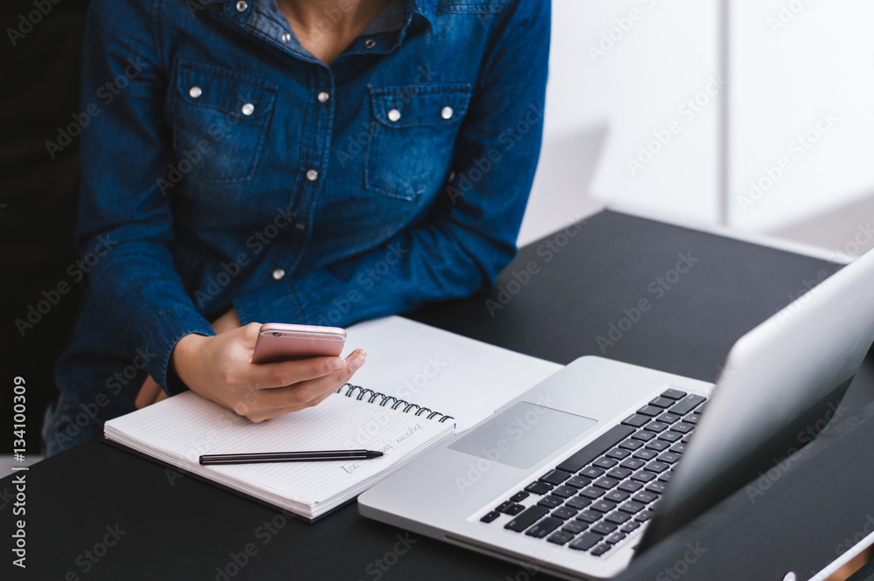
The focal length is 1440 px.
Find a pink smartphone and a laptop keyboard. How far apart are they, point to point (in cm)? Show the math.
Pink smartphone: pixel (296, 342), depth ≈ 108.2 cm
Laptop keyboard: pixel (606, 480), depth ≈ 101.1 cm
Offset in the image plane ≈ 24.2 cm
Depth offset = 108.2 - 101.1 = 7.1 cm
Distance = √(offset in the image plane² + depth offset²) = √(24.2² + 7.1²) = 25.2 cm
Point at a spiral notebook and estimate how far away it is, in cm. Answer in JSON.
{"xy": [349, 418], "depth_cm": 111.4}
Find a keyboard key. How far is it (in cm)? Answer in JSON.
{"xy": [595, 448], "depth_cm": 105.1}
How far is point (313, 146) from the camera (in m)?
1.312
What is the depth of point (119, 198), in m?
1.306
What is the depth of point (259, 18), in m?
1.265
